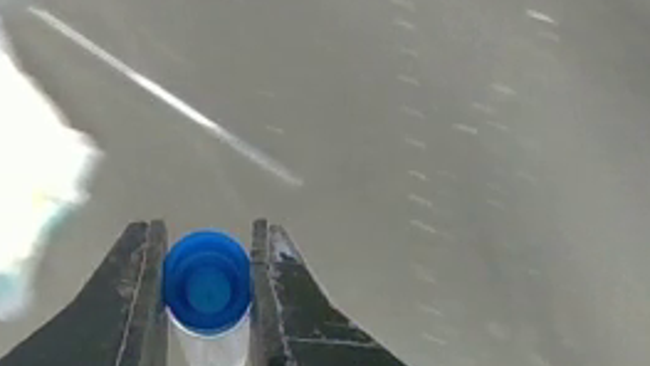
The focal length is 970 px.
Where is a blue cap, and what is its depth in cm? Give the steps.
Pixel: (208, 265)
Endpoints: (207, 231), (207, 335)
Apparent span = 335 - 231 = 104 px
Real span: about 1.4 cm
Distance from the camera = focal length * real span / apparent span = 970 * 1.4 / 104 = 13.1 cm
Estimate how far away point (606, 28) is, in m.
0.514
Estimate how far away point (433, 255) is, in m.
0.443
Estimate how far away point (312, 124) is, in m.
0.437
